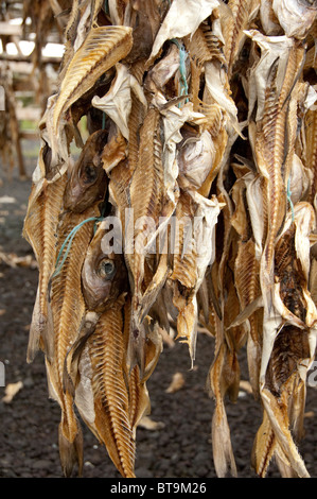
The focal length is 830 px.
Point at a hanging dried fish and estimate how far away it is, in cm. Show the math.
Location: (91, 65)
Opposite edges: (53, 128), (122, 27)
Apparent size = √((122 - 53)² + (128 - 27)²) = 122 px
Physical size ≈ 18.1 cm
Distance = focal length · physical size / apparent size = 830 · 18.1 / 122 = 123.1 cm
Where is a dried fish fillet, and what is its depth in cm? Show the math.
Location: (67, 330)
Opposite edges: (65, 472), (71, 213)
Apparent size = √((71 - 65)² + (472 - 213)²) = 259 px
Physical size ≈ 41.9 cm
Distance = focal length · physical size / apparent size = 830 · 41.9 / 259 = 134.3 cm
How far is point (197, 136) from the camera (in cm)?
123.7
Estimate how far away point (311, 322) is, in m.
1.30
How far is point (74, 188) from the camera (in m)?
1.30
